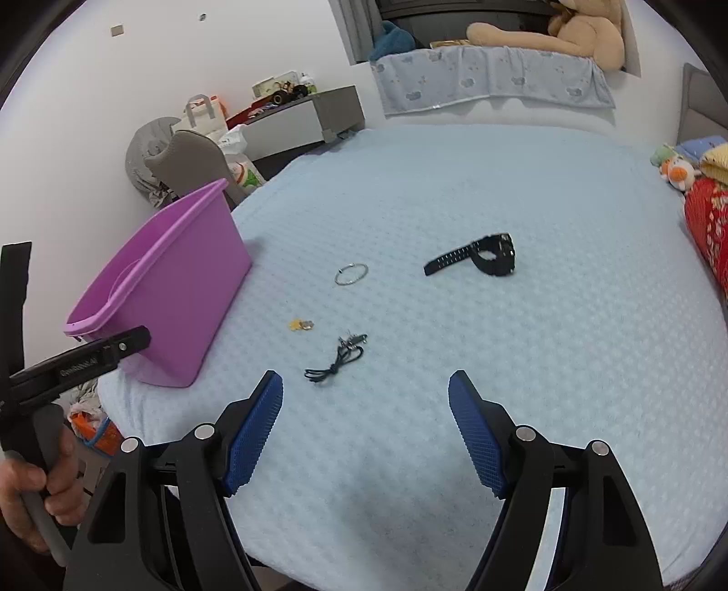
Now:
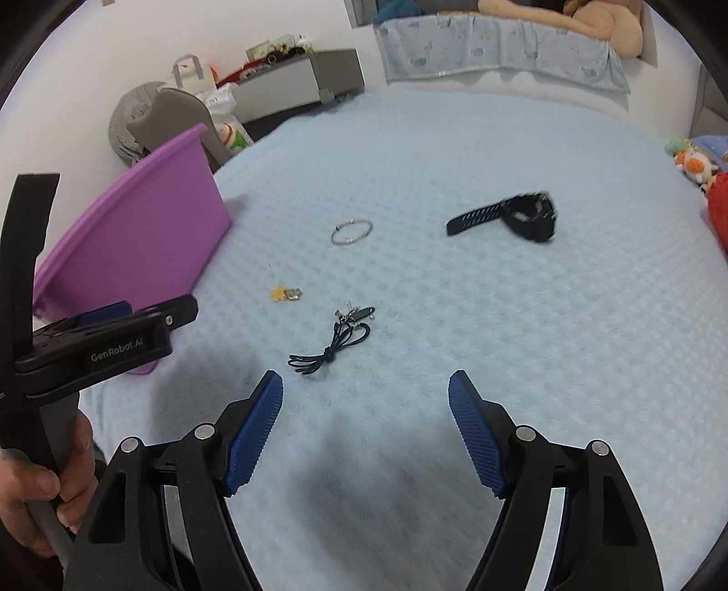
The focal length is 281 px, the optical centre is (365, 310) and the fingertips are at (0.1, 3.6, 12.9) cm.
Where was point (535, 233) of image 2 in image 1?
[495, 270]
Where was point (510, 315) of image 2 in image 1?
[468, 337]
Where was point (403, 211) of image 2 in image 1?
[393, 255]
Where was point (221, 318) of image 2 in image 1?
[250, 343]
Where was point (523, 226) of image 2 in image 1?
[486, 264]
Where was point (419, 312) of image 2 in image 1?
[400, 337]
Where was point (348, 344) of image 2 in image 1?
[347, 361]
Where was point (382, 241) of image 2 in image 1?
[375, 282]
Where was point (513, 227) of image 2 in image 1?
[479, 265]
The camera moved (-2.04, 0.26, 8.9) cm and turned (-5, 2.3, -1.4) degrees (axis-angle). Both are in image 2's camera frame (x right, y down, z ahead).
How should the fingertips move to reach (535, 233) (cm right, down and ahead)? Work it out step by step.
Match in image 1: (495, 270)
Lens distortion: too large to triangulate
Depth ≈ 25.5 cm
Right of the camera ≈ 18.4 cm
Down from the camera ≈ -8.3 cm
From the fingertips = (right, down, depth) − fingertips = (18.4, -8.3, 25.5) − (0.1, 3.6, 12.9) = (18.3, -11.9, 12.6) cm
Is that point where the fingertips would close? no
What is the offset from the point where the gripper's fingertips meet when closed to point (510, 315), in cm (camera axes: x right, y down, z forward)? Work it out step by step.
Match in image 1: (468, 337)
Lens distortion: too large to triangulate
Depth ≈ 21.8 cm
Right of the camera ≈ 12.5 cm
Down from the camera ≈ 0.4 cm
From the fingertips = (right, down, depth) − fingertips = (12.5, 0.4, 21.8) − (0.1, 3.6, 12.9) = (12.4, -3.2, 8.9) cm
Is that point where the fingertips would close? no
